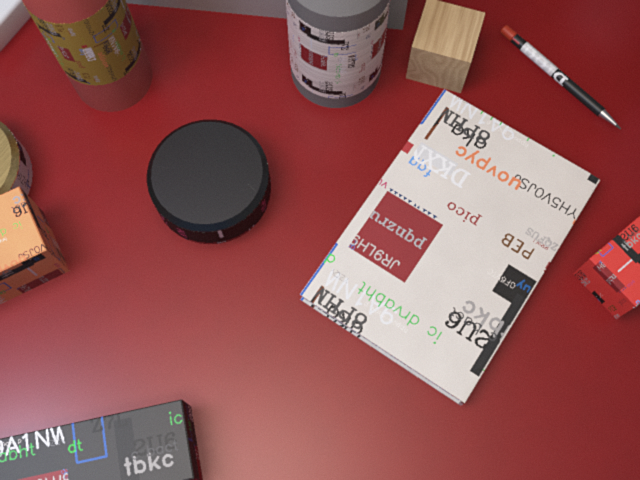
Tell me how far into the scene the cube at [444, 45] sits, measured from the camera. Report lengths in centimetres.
56.0
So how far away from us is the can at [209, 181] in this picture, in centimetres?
53.6
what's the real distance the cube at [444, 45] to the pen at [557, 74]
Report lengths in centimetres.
9.8
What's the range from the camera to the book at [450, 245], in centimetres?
54.1
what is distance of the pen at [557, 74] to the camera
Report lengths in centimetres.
59.3
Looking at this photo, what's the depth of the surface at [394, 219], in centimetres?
54.8
